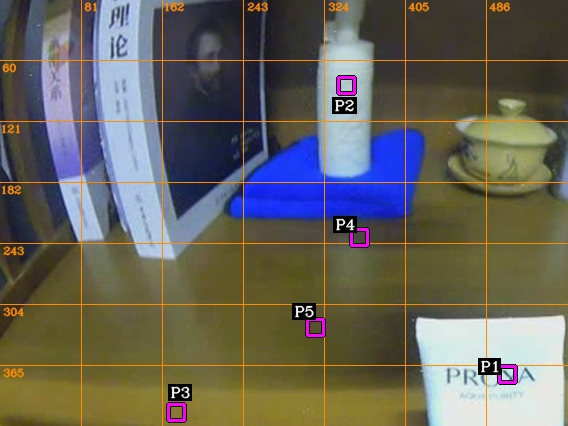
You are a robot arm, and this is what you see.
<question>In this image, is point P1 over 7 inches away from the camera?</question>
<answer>no</answer>
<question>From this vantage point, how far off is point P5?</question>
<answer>The depth is 9.6 inches.</answer>
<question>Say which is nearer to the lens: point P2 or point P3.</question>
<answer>Pretty sure it's point P3.</answer>
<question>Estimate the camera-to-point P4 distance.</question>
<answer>The camera is 12.7 inches from point P4.</answer>
